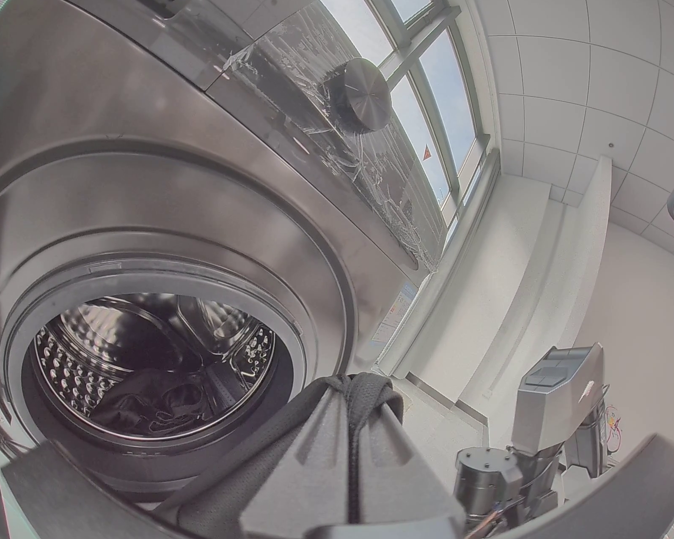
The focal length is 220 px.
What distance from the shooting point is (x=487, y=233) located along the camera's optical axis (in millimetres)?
2110

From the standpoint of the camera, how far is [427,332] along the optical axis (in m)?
2.185

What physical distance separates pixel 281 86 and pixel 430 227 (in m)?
0.259

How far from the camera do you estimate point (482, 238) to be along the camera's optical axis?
83.77 inches

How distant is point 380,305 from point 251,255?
0.633ft

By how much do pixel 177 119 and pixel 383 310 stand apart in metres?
0.306

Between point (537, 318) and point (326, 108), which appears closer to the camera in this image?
point (326, 108)

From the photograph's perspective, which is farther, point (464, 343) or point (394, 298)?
point (464, 343)

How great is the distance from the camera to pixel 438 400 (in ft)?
6.398

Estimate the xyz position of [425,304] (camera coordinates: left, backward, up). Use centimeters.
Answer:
(-87.2, -205.9, -34.5)

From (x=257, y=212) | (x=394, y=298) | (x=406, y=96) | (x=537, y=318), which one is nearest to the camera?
(x=257, y=212)

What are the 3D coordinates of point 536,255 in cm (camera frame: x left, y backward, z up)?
(-212.4, -180.7, 15.1)

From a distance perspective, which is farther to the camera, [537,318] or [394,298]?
[537,318]

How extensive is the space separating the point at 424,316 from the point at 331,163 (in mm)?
2145

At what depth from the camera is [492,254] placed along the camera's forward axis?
2.034 metres

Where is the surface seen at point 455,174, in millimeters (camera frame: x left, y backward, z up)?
(-1101, -1779, 891)

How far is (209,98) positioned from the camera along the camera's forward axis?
0.306ft

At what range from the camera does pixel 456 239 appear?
2.079m

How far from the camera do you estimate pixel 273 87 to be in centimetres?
10.8

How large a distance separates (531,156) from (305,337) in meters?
2.890

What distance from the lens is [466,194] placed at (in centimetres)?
203.7

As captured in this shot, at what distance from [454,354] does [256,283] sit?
237.0 cm

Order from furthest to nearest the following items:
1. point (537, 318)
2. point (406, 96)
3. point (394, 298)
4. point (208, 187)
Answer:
1. point (537, 318)
2. point (406, 96)
3. point (394, 298)
4. point (208, 187)
